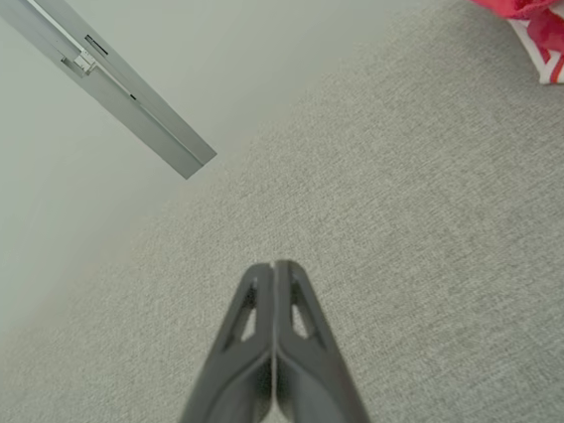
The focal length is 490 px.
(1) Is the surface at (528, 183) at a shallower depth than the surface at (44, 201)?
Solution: yes
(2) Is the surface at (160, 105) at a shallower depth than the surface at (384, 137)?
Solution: no
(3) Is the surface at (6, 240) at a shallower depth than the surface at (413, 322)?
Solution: no
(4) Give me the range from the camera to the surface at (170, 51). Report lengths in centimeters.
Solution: 69.7 cm
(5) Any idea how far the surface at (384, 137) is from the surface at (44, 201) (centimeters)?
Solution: 69.9 cm
